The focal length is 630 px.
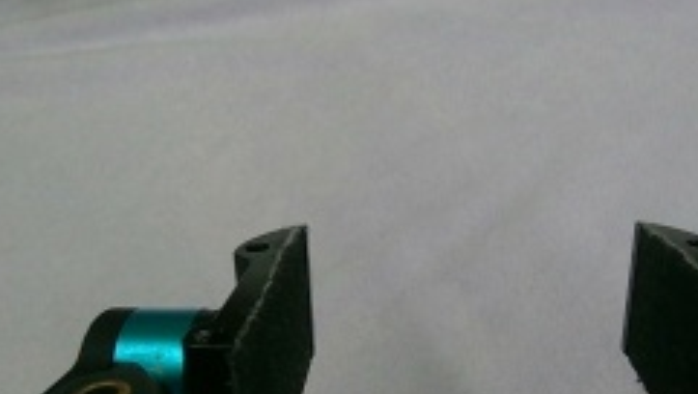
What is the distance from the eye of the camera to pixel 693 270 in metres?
0.080

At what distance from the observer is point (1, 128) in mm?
269

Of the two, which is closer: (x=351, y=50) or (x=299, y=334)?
(x=299, y=334)

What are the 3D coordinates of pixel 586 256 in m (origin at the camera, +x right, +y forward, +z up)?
(0.075, 0.191, -0.019)

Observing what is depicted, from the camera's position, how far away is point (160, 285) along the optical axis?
208mm

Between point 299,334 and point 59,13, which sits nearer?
point 299,334

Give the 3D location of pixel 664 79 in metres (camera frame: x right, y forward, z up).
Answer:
(0.121, 0.235, 0.045)

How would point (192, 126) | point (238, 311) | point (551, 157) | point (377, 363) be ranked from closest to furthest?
1. point (238, 311)
2. point (377, 363)
3. point (551, 157)
4. point (192, 126)

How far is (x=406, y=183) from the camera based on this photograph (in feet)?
0.722

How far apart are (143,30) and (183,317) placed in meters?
0.246

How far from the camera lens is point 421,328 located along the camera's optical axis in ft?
0.602

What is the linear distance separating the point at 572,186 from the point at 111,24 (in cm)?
22.1

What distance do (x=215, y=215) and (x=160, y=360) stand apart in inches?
5.88

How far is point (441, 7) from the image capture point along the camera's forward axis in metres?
0.281

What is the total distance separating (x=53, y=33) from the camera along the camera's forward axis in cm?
30.8

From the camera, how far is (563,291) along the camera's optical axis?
0.605 ft

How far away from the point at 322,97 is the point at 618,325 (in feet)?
0.463

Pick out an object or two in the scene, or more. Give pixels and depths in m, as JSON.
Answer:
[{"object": "towel", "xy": [372, 105], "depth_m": 0.247}]
